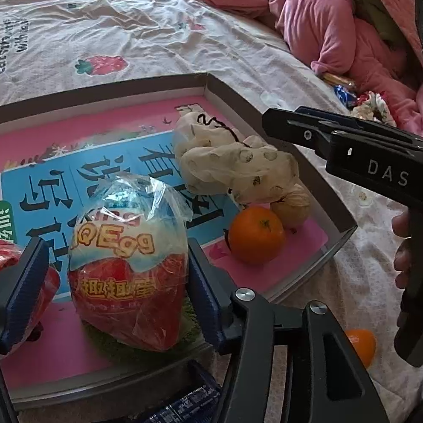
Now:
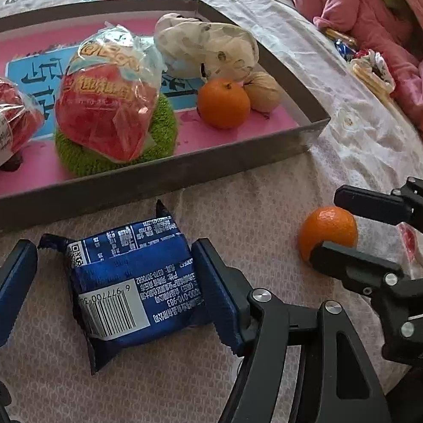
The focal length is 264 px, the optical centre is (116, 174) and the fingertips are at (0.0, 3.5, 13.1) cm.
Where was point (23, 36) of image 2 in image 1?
[14, 131]
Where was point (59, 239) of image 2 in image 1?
out of view
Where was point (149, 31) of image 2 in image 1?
[158, 122]
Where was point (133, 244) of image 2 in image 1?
[177, 419]
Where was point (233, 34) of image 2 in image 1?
[273, 157]
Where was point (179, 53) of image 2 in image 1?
[207, 178]
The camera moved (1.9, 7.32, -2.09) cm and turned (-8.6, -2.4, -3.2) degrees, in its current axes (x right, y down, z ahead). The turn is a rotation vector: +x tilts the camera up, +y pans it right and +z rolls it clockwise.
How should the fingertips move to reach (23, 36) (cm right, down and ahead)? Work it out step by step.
Same point in image 1: (14, 131)
Lens distortion: too large to triangulate
Estimated depth ≈ 25.1 cm
Right of the camera ≈ -10.3 cm
Down from the camera ≈ -15.3 cm
Offset = (right, down, depth) − fingertips = (-10.3, -15.3, 25.1) − (0.0, 3.5, 13.1) = (-10.3, -18.8, 12.0) cm
Between the fingers? no
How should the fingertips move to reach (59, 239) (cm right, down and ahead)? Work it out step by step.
Same point in image 1: out of view, so can't triangulate
Estimated depth ≈ 12.0 cm
Right of the camera = (x − centre x) × depth ÷ focal length = (59 − 116) × 12.0 ÷ 264 = -2.6 cm
Down from the camera = (y − centre y) × depth ÷ focal length = (239 − 174) × 12.0 ÷ 264 = 3.0 cm
Offset = (right, down, depth) − fingertips = (-2.6, 3.0, 12.0) − (0.0, 3.5, 13.1) = (-2.6, -0.5, -1.1) cm
Between the fingers? maybe
